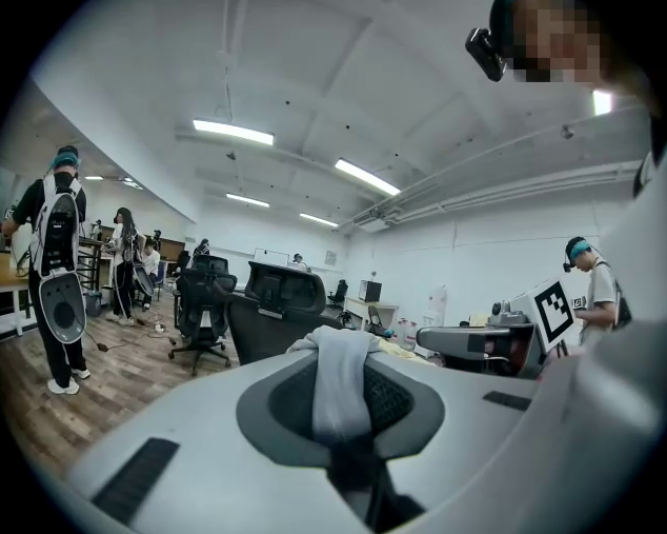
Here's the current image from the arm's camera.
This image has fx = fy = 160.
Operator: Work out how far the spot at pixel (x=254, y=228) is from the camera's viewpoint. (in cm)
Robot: 535 cm
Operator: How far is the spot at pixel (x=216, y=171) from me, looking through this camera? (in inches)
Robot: 144 in
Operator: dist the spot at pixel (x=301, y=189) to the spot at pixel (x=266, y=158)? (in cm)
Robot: 139 cm
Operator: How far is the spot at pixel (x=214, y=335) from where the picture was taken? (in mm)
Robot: 1311 mm
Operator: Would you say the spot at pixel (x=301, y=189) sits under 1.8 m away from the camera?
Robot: no
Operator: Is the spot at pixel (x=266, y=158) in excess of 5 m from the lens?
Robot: no
